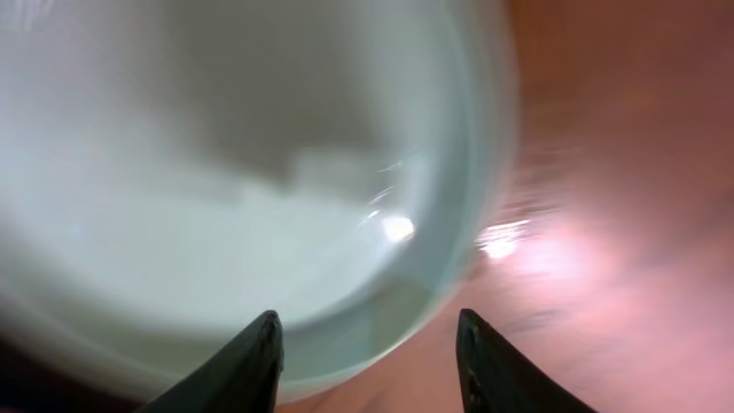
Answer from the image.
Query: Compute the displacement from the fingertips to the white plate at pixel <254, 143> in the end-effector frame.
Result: 3.7 cm to the left, then 3.7 cm up, then 5.2 cm forward
